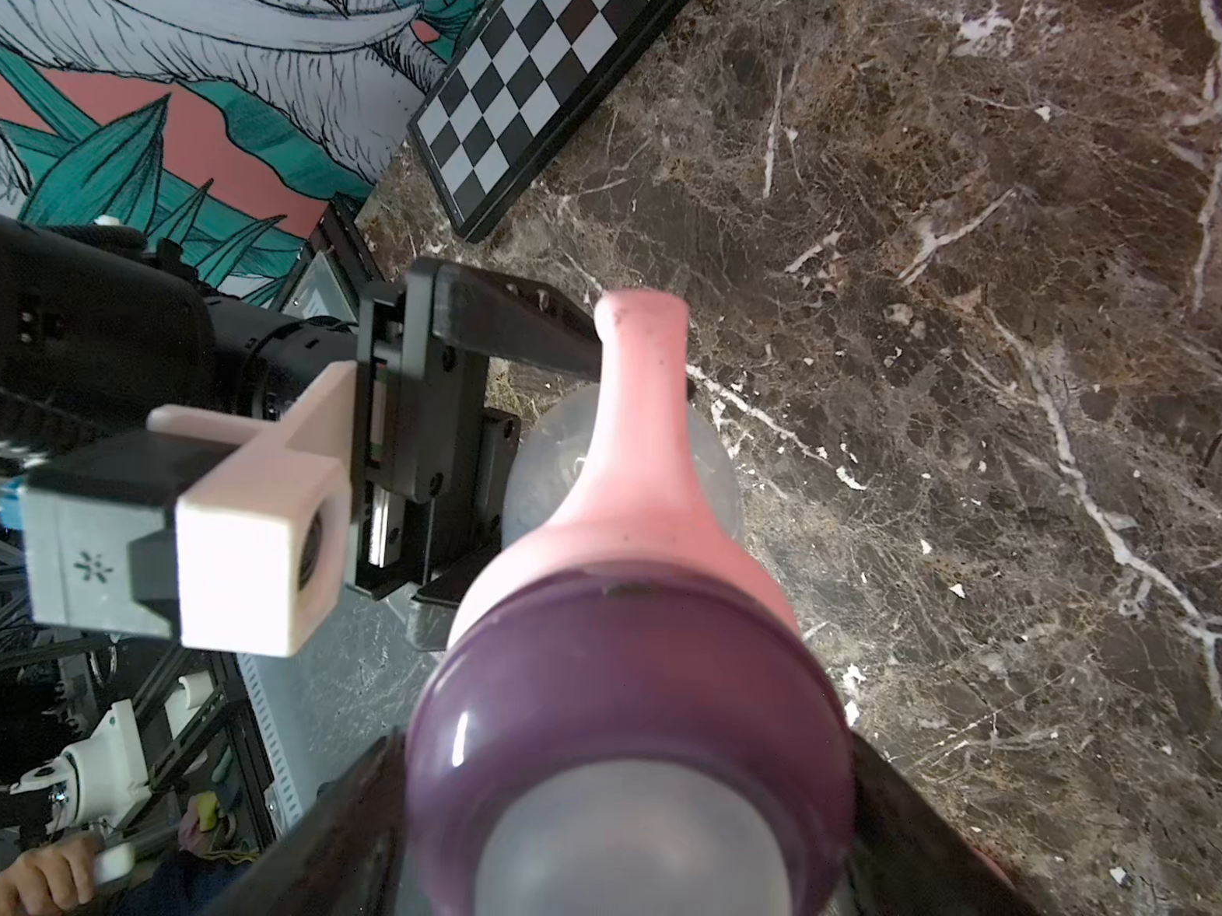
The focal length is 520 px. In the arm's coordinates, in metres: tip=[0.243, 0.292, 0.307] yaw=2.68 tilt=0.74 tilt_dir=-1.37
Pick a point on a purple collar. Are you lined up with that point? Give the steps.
Purple collar: pixel (626, 693)
Where the gripper would land if it went straight down: (609, 761)
Offset right in the picture ≈ 0.019 m
Offset up in the picture ≈ 0.022 m
Picture right, in the arm's axes = (cos(yaw), sin(yaw)) = (cos(2.68), sin(2.68)) = (-0.895, 0.445)
Picture up, in the arm's axes = (-sin(yaw), cos(yaw)) = (-0.445, -0.895)
Move = offset right * picture right + offset up * picture up = 0.019 * (-0.895, 0.445) + 0.022 * (-0.445, -0.895) = (-0.027, -0.011) m
Goal = tip + move = (0.243, 0.292) + (-0.027, -0.011) = (0.216, 0.281) m
Distance to move = sqrt((-0.027)^2 + (-0.011)^2) = 0.029 m
Lined up (within 0.02 m)? 0.029 >= 0.02, so no
